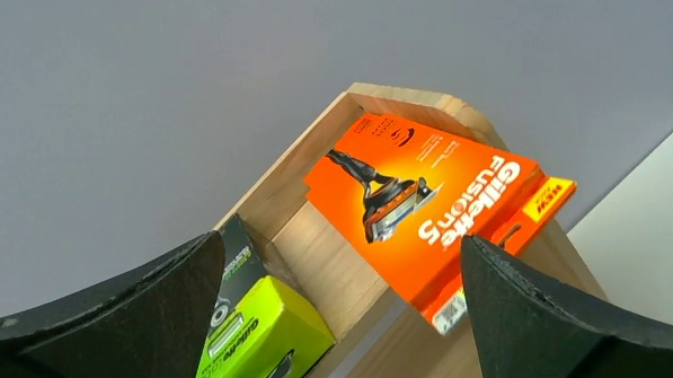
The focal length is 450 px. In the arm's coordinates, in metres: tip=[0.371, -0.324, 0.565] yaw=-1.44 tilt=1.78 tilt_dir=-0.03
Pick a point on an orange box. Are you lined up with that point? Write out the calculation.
Orange box: at (401, 185)
Spot straight below the gripper: (460, 354)
Offset right in the image ≈ -0.017 m
Offset up in the image ≈ 0.130 m
Image right, in the arm's axes = (cos(yaw), sin(yaw)) = (cos(-1.44), sin(-1.44)) = (0.130, -0.991)
Image up, in the arm's axes = (-sin(yaw), cos(yaw)) = (0.991, 0.130)
Move = offset right × image right + offset up × image up = -0.017 × (0.130, -0.991) + 0.130 × (0.991, 0.130) = (0.127, 0.034) m
Goal = tip + move = (0.371, -0.324) + (0.127, 0.034) = (0.498, -0.290) m
Distance to move = √(0.127² + 0.034²) = 0.131 m
Lined up (within 0.02 m)? 0.131 ≥ 0.02, so no
